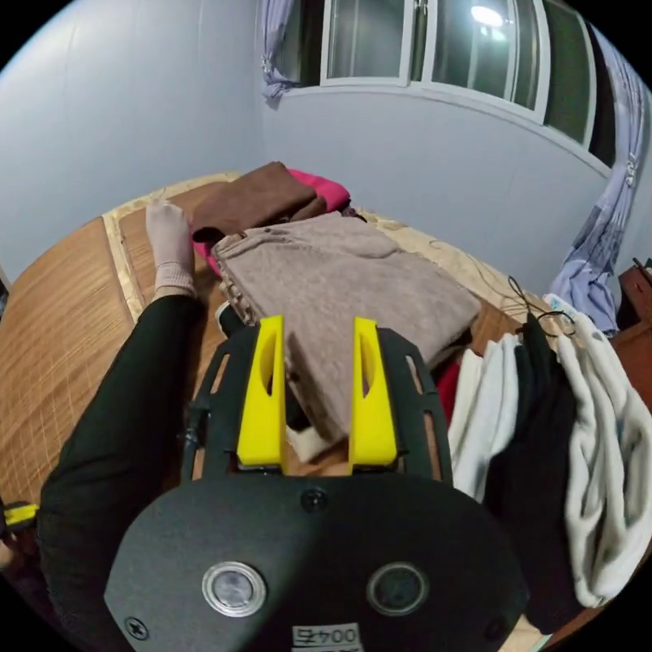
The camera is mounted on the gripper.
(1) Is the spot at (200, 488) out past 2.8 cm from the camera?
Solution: Yes
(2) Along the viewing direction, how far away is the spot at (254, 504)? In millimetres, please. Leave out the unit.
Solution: 42
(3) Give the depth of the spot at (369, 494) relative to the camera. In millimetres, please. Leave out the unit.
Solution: 45
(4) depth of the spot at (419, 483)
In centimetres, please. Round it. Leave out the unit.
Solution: 5
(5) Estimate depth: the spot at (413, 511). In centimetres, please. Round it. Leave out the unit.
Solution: 4
